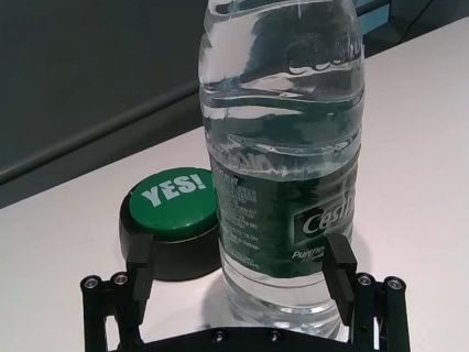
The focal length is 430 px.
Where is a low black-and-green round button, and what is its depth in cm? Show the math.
Pixel: (172, 216)
Endpoints: (164, 171), (173, 281)
Size in pixels = √((173 - 164)² + (281 - 171)²) = 110 px
True size ≈ 7.5 cm
Depth = focal length · true size / size in pixels = 430 · 7.5 / 110 = 29.3 cm
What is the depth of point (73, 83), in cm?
68.9
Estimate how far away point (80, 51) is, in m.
0.67
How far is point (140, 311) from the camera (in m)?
0.14
